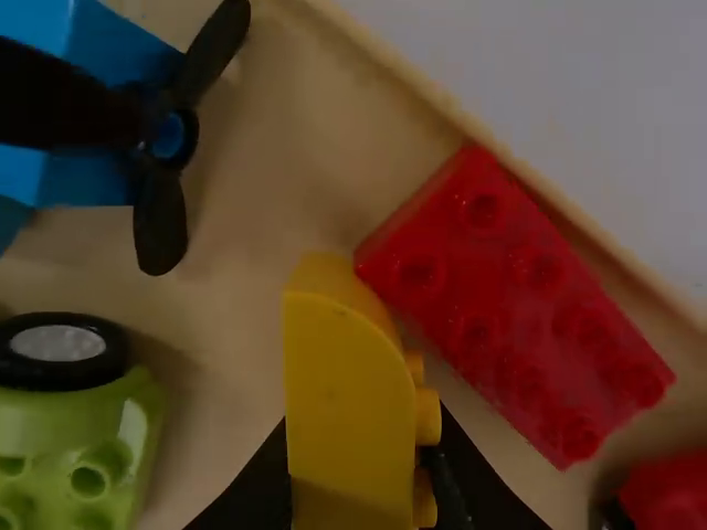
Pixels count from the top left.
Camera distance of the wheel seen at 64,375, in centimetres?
9.1 centimetres.

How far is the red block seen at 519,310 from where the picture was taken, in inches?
Looks like 3.6 inches.

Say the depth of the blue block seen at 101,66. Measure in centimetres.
About 6.6 centimetres from the camera.

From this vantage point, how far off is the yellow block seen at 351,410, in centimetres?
Close to 6.7 centimetres.

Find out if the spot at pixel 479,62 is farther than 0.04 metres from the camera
yes

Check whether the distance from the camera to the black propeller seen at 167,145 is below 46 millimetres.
no

